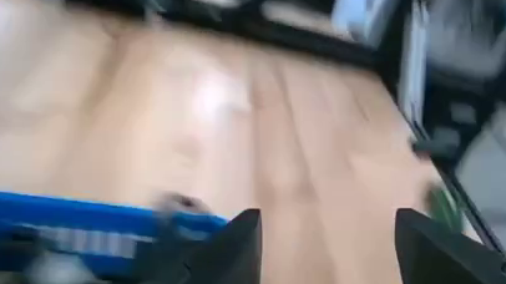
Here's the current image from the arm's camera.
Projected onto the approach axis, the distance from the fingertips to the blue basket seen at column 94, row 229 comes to 0.058 m.
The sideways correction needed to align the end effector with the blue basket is 0.098 m to the left.
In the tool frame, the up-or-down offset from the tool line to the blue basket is 0.034 m down.
